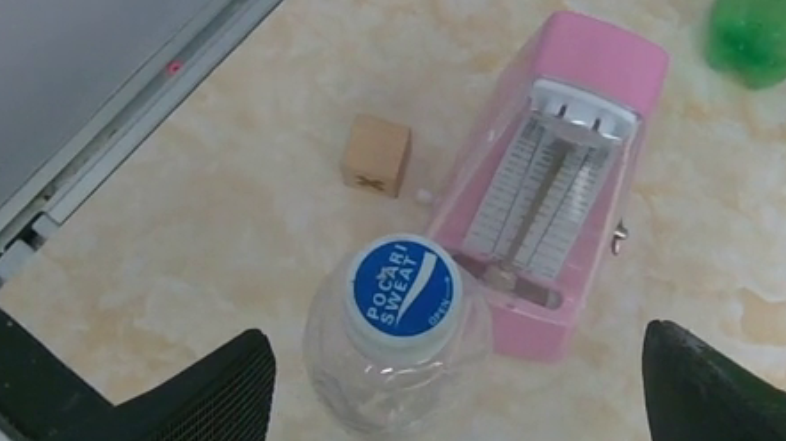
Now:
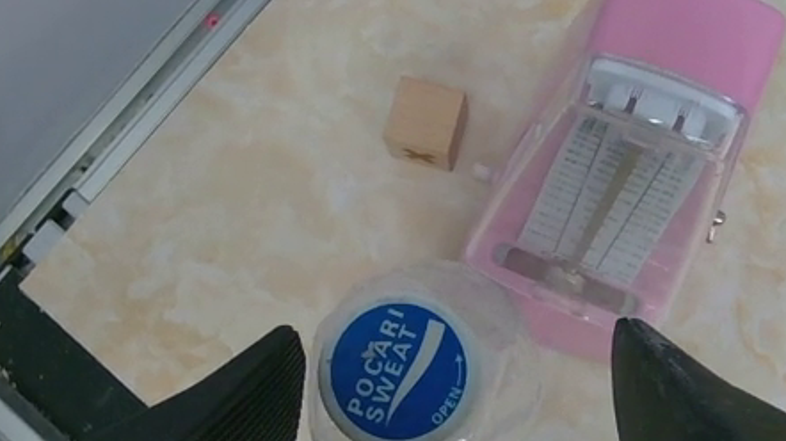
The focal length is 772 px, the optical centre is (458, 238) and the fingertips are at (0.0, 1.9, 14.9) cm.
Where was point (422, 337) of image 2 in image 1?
[420, 263]
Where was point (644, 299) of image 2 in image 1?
[565, 294]
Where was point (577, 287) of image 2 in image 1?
[510, 283]
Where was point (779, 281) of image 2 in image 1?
[673, 291]
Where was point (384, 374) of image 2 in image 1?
[393, 290]
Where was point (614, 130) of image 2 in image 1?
[548, 132]
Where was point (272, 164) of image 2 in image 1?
[236, 189]
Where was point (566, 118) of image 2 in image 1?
[510, 127]
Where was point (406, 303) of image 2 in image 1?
[408, 240]
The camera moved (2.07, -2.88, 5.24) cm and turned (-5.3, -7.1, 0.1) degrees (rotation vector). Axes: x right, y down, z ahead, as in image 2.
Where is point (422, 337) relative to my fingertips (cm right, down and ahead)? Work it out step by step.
Same point in image 1: (420, 263)
Lens distortion: small
Corrected for the turn = (420, 263) rotated by (5.3, 7.1, -0.1) degrees = (516, 191)
Disparity in y = 191 − 337 = -146 px
Pixels from centre = 191 − 238 = -47 px
Depth = (focal length × move down − pixels from centre × move ahead) ÷ disparity = (772 × (-2.88) − (-47) × 5.24) ÷ (-146) = (-2223.36 − (-246.28)) ÷ (-146) = -1977.08 ÷ (-146) = 13.5 cm
Right of the camera = (x − centre x) × depth ÷ focal length = (422 − 458) × 13.5 ÷ 772 = -0.6 cm
Down from the camera = (y − centre y) × depth ÷ focal length = (337 − 238) × 13.5 ÷ 772 = 1.7 cm
From the fingertips = (right, down, depth) − fingertips = (-0.6, 1.7, 13.5) − (0.0, 1.9, 14.9) = (-0.6, -0.2, -1.4) cm
Between the fingers? maybe
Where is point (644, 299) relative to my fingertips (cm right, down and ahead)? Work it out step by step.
Same point in image 1: (565, 294)
Lens distortion: small
Corrected for the turn = (565, 294) rotated by (5.3, 7.1, -0.1) degrees = (664, 223)
Disparity in y = 223 − 299 = -76 px
Pixels from centre = 223 − 238 = -15 px
Depth = (focal length × move down − pixels from centre × move ahead) ÷ disparity = (772 × (-2.88) − (-15) × 5.24) ÷ (-76) = (-2223.36 − (-78.6)) ÷ (-76) = -2144.76 ÷ (-76) = 28.2 cm
Right of the camera = (x − centre x) × depth ÷ focal length = (644 − 458) × 28.2 ÷ 772 = 6.8 cm
Down from the camera = (y − centre y) × depth ÷ focal length = (299 − 238) × 28.2 ÷ 772 = 2.2 cm
From the fingertips = (right, down, depth) − fingertips = (6.8, 2.2, 28.2) − (0.0, 1.9, 14.9) = (6.8, 0.3, 13.3) cm
Between the fingers? no
